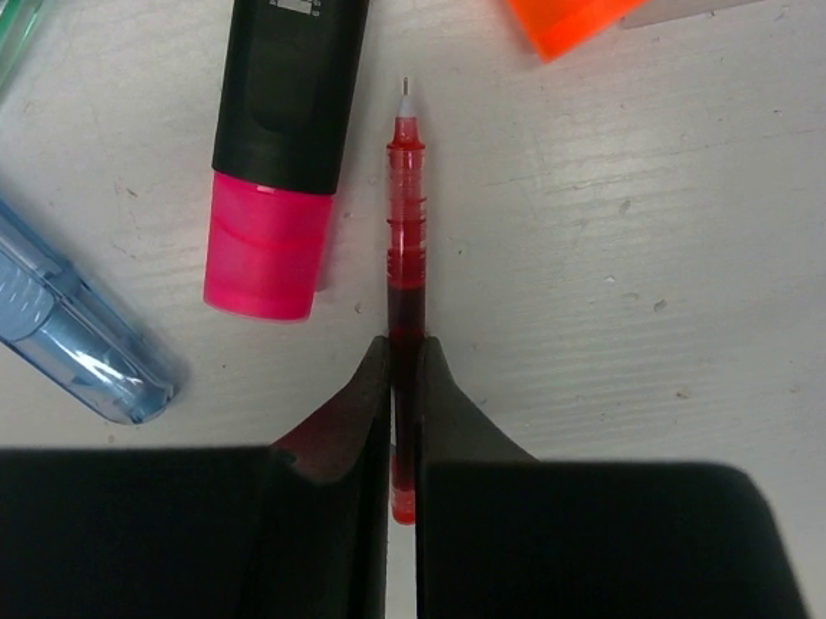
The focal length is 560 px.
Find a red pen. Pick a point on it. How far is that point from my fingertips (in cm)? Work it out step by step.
Where the fingertips would meet: pixel (403, 379), depth ~ 14.8 cm
Red pen: pixel (404, 152), depth ~ 12.3 cm
Forward = object depth - fingertip depth = 12.3 - 14.8 = -2.5 cm
Right of the fingertips ~ 0.2 cm
Down from the fingertips ~ -5.4 cm
Straight-line distance = sqrt(forward**2 + right**2 + down**2) = sqrt((-2.5)**2 + 0.2**2 + (-5.4)**2) = 6.0 cm
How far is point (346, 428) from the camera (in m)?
0.093
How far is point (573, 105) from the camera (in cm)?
12.8
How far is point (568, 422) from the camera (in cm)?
16.1
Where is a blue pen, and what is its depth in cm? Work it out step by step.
Position in the image: (28, 296)
Edges: (10, 347), (78, 274)
Apparent span = sqrt((78 - 10)**2 + (347 - 274)**2) = 100 px
Physical span ~ 2.4 cm
Depth = focal length * physical span / apparent span = 560 * 2.4 / 100 = 13.4 cm
